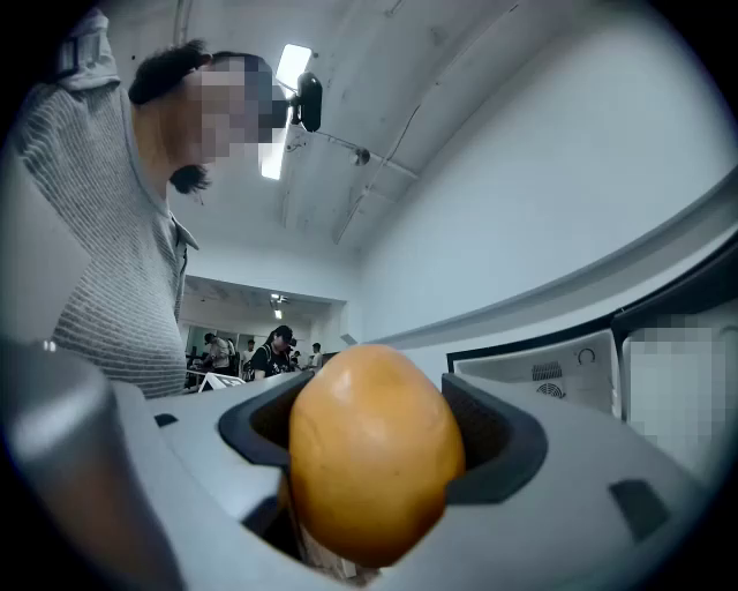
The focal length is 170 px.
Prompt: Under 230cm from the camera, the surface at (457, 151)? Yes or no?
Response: Yes.

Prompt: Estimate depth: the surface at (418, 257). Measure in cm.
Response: 157.1cm.

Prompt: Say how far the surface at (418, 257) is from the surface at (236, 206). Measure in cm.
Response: 272.2cm.

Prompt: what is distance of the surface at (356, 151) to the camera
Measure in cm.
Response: 136.2cm.

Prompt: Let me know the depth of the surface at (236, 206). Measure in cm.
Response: 209.0cm.

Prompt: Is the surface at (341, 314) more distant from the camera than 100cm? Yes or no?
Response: Yes.

